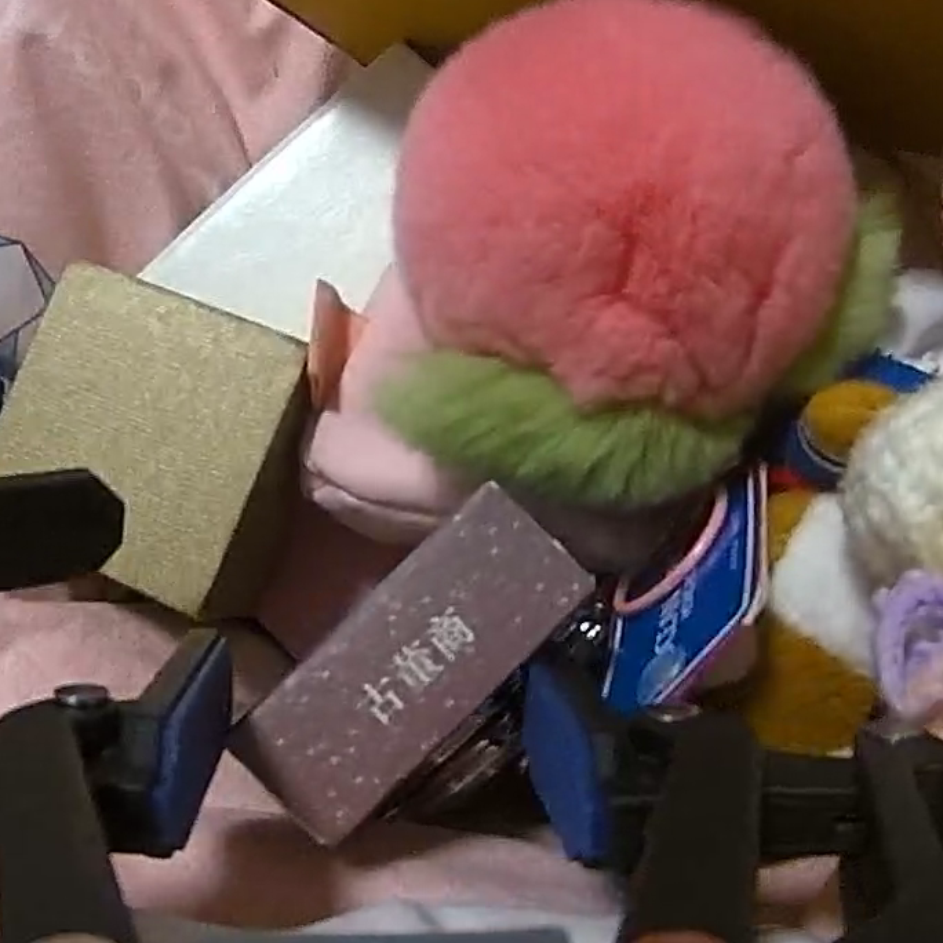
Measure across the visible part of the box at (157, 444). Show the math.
Physical size ≈ 6.6 cm
Endpoints: (12, 386), (295, 499)
Apparent size = √((295 − 12)² + (499 − 386)²) = 305 px
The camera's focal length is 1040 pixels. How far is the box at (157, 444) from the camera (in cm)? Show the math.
Distance from the camera = focal length × physical size / apparent size = 1040 × 6.6 / 305 = 22.5 cm
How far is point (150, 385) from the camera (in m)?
0.21
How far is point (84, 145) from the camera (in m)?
0.30
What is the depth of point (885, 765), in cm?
7.9
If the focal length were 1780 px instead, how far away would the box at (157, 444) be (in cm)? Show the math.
Distance from the camera = focal length × physical size / apparent size = 1780 × 6.6 / 305 = 38.5 cm
